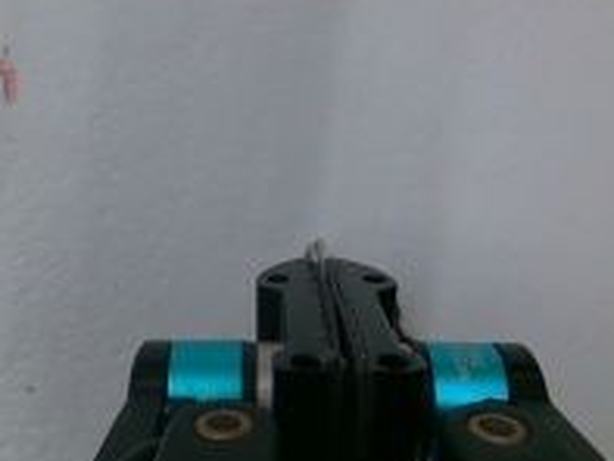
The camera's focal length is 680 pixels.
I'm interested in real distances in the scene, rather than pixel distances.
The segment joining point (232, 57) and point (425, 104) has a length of 34 mm.
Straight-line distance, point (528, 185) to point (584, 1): 31 mm.
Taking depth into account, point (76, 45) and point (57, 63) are 5 mm apart.
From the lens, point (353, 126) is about 120 mm away.
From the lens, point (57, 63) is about 120 mm away.
